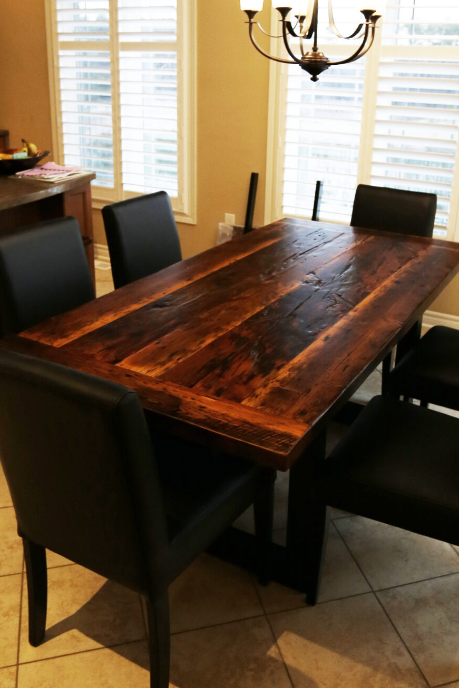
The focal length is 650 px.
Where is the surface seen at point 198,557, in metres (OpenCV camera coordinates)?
(-0.09, 0.63, 2.04)

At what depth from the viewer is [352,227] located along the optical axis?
301 cm

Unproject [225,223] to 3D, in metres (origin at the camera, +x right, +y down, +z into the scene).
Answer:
(-0.02, -0.80, 4.20)

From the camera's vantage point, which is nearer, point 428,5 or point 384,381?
point 384,381

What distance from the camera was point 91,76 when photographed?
173 inches

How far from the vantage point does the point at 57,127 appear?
15.4 feet

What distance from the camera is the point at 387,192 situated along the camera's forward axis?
305cm

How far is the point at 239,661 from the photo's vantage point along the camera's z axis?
5.84ft

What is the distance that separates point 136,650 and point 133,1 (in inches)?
148

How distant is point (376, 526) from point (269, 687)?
2.45ft

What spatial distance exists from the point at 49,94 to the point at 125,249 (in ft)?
8.96

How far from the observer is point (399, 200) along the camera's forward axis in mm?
3011

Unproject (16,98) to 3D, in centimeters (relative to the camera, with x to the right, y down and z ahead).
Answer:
(-162, -189, 484)

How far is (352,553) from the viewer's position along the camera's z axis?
217 centimetres

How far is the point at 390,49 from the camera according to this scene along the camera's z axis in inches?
129

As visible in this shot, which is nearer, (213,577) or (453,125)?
(213,577)

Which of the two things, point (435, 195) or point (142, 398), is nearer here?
point (142, 398)

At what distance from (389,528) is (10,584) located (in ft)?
4.00

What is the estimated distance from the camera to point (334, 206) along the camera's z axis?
148 inches

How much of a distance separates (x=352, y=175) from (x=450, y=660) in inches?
102

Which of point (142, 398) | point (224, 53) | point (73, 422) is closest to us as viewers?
point (73, 422)

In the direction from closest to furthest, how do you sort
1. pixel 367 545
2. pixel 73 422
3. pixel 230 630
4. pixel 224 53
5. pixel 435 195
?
pixel 73 422, pixel 230 630, pixel 367 545, pixel 435 195, pixel 224 53

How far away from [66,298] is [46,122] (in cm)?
302
